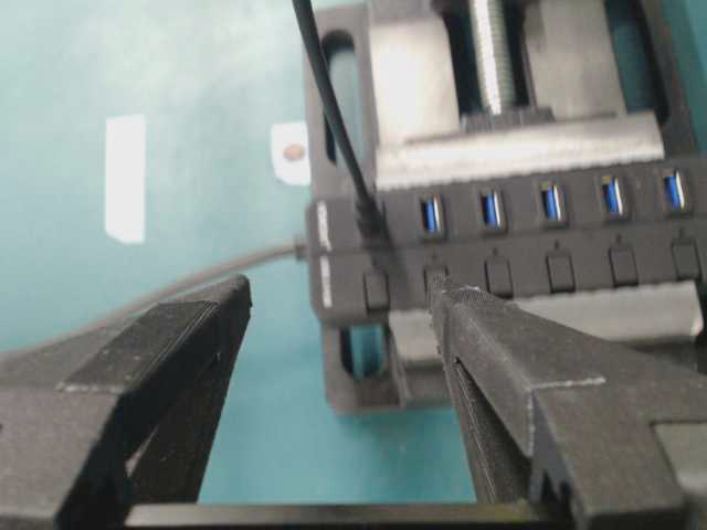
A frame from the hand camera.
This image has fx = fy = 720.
distance from the USB located at [371, 221] to the point at [309, 130] = 4 inches
the USB located at [371, 221] observed depth = 9 inches
the point at [211, 273] vs the point at [309, 130] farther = The point at [309, 130]
